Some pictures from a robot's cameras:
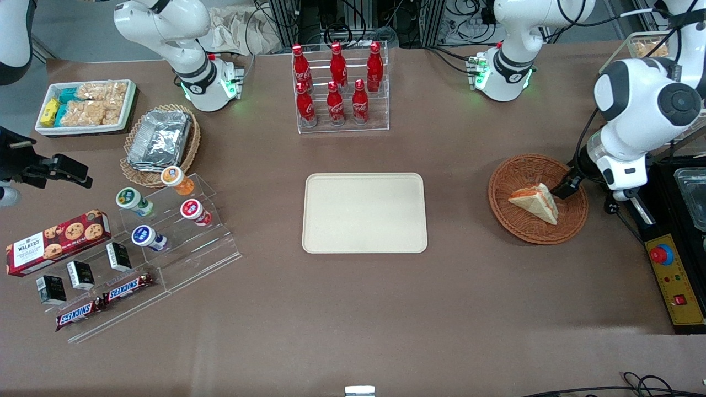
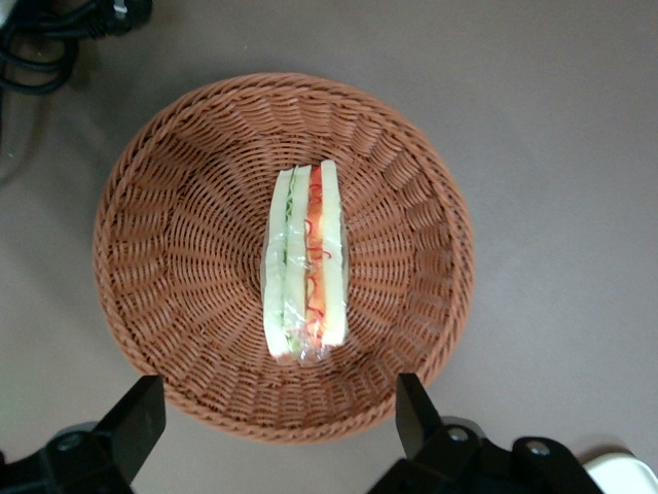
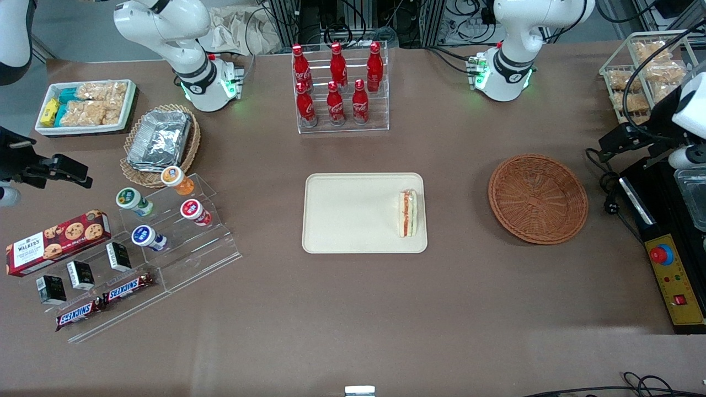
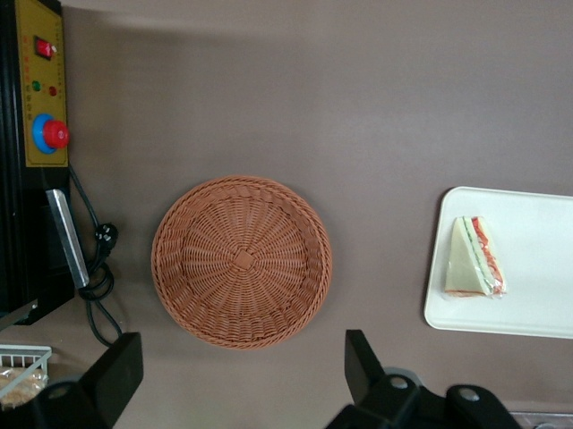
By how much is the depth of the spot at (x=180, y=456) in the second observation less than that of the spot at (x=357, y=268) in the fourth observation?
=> 0.223 metres
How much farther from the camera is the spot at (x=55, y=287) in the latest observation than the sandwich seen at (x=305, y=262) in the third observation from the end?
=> 0.287 metres
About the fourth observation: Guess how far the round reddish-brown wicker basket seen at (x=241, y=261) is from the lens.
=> 0.607 metres
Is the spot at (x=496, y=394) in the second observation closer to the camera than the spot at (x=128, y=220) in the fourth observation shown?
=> Yes
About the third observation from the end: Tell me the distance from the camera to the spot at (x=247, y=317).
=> 0.354 metres
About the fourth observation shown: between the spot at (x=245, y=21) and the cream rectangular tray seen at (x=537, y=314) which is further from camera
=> The cream rectangular tray seen at (x=537, y=314)
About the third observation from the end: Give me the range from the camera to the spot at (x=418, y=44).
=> 0.319 metres
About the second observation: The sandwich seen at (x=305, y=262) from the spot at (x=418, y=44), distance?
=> 0.202 metres
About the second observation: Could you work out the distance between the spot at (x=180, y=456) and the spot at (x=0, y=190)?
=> 0.304 metres
